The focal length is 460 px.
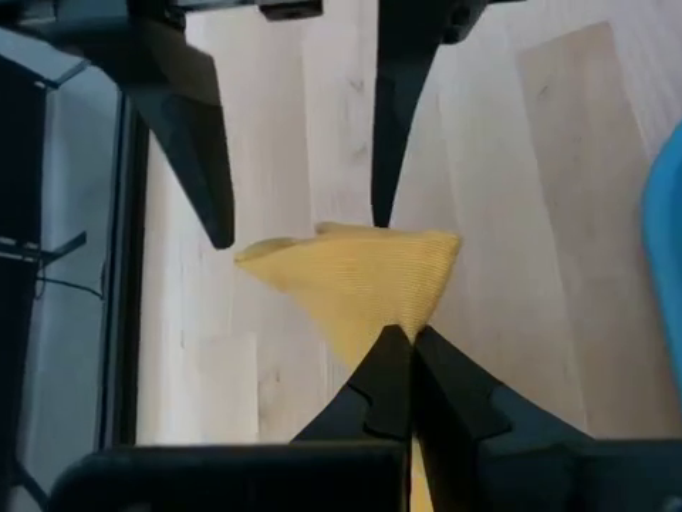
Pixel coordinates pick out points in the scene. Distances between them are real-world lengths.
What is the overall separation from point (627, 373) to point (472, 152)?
128 millimetres

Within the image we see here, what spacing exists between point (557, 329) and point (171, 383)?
0.25 meters

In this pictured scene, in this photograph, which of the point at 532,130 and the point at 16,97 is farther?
the point at 16,97

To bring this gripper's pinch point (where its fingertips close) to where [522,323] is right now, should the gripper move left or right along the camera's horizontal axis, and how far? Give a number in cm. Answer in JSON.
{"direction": "right", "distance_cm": 7.1}

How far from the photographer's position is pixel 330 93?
296mm

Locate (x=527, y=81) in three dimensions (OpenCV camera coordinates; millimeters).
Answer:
(97, -90, 234)

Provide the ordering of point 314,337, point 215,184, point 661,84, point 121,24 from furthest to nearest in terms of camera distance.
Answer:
point 314,337 > point 661,84 > point 215,184 > point 121,24

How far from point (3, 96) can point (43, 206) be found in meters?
0.44

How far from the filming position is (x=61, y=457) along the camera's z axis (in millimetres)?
1501

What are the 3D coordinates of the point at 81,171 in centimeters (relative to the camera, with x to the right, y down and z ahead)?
(-96.0, -31.3, 174.0)

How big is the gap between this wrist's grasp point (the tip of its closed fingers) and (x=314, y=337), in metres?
0.16

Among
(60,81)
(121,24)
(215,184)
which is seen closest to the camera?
(121,24)

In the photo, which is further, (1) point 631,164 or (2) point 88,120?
(2) point 88,120

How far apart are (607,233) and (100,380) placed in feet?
1.09

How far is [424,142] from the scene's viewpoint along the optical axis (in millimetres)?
257

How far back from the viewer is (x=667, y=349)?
0.599ft

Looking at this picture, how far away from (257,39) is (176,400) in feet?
0.85

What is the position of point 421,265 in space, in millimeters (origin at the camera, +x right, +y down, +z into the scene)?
(17, 2, 98)

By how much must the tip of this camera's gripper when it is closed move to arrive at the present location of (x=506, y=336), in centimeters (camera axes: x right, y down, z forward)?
(6.4, 1.8, 10.6)

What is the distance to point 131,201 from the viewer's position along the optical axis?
14.09 inches

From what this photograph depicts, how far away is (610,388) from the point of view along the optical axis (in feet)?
0.62

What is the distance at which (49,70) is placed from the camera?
1.96 metres

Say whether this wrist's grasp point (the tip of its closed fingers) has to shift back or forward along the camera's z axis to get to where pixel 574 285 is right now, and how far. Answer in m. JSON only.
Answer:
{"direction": "forward", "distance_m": 0.096}

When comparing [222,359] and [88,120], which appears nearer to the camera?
[222,359]

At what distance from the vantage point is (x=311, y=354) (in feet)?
0.87

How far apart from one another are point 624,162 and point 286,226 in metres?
0.19

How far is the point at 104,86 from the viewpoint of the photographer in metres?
1.77
